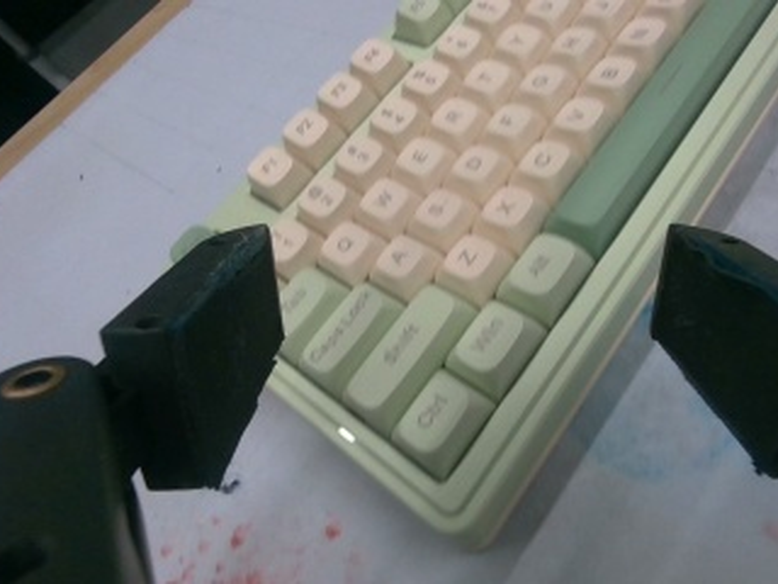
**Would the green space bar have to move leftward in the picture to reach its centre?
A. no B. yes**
B

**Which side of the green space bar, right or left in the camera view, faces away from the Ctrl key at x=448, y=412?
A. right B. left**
A

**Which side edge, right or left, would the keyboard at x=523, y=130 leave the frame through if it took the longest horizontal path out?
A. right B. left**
B

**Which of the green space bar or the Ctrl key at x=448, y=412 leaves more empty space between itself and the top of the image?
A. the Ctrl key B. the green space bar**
A

